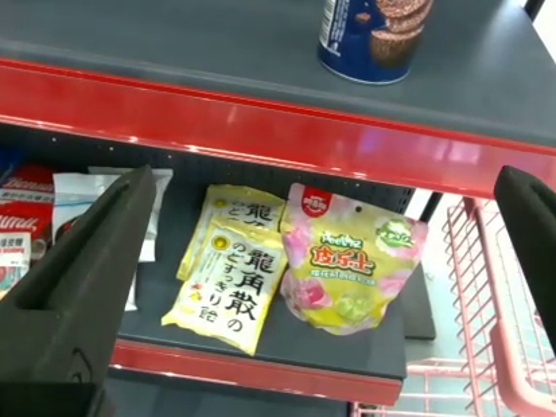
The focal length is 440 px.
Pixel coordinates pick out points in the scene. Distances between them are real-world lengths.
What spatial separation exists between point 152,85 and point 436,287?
110.0 centimetres

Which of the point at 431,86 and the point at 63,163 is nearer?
the point at 431,86

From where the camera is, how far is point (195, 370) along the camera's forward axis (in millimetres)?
600

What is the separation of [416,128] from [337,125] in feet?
0.162

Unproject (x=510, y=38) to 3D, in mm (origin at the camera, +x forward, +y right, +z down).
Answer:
(360, 194, -142)

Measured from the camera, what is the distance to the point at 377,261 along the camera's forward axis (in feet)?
1.722

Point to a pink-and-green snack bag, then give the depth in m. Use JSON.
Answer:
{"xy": [352, 257], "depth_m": 0.536}

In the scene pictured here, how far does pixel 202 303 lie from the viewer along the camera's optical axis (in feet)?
1.970

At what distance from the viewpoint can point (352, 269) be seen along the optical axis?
54.5cm

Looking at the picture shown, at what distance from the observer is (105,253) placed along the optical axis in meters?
0.093

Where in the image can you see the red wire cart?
(493, 289)

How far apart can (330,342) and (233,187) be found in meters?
0.298

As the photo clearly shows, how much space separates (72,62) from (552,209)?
0.271 meters

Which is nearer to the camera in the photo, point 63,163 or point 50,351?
point 50,351

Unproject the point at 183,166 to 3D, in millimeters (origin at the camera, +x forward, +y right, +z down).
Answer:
(735, -156, -70)

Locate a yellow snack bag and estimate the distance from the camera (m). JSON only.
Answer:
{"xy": [237, 271], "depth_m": 0.635}

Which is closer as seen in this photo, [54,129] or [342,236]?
[54,129]

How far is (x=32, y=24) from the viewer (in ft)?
0.970

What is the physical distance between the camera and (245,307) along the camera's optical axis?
60.6 centimetres

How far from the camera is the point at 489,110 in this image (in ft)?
0.920
